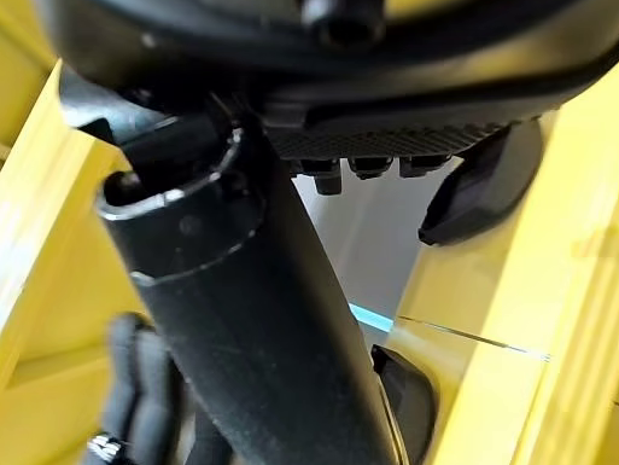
Operator: Which would the camera see as farther away: the point at column 354, row 426 or the point at column 316, row 51?
Robot: the point at column 354, row 426
Operator: Which would the camera see as farther away: the point at column 386, row 406 or the point at column 249, row 422?
Robot: the point at column 386, row 406
Operator: Is it more than 10 cm from the camera to the point at column 357, row 121?
Robot: no
Operator: Camera distance of the point at column 369, row 116?
Robot: around 6.1 cm
Operator: Depth estimate for the point at column 301, row 325, please.
Robot: around 6.4 cm
